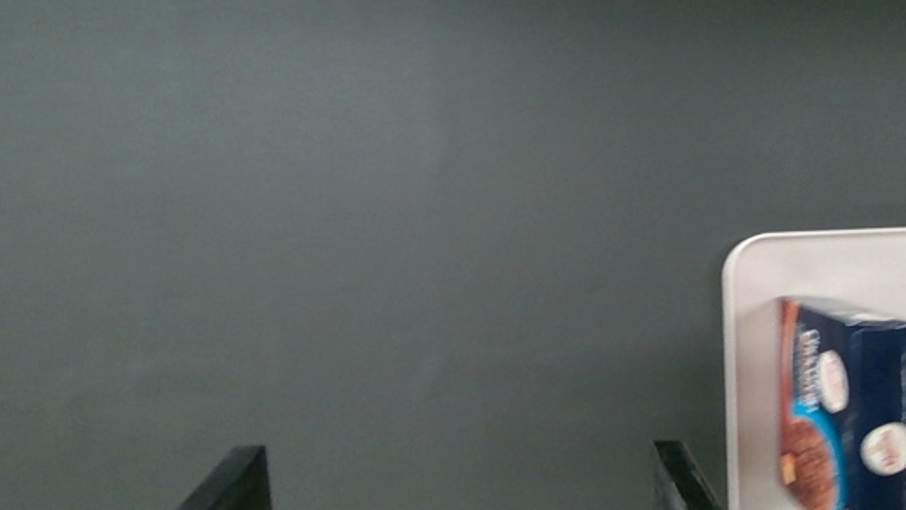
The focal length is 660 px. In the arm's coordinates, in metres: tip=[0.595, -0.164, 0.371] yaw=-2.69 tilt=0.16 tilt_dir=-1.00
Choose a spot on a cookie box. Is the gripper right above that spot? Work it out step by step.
Cookie box: at (851, 428)
Where the gripper would land: (493, 294)
Offset right in the image ≈ 0.230 m
Offset up in the image ≈ -0.076 m
Image right, in the arm's axes = (cos(yaw), sin(yaw)) = (cos(-2.69), sin(-2.69)) = (-0.900, -0.436)
Image up, in the arm's axes = (-sin(yaw), cos(yaw)) = (0.436, -0.900)
Move = offset right × image right + offset up × image up = 0.230 × (-0.900, -0.436) + (-0.076) × (0.436, -0.900) = (-0.240, -0.032) m
New position = tip + move = (0.595, -0.164) + (-0.240, -0.032) = (0.355, -0.196) m
Length of the move = √((-0.240)² + (-0.032)²) = 0.242 m
Lined up (within 0.02 m)? 0.242 ≥ 0.02, so no
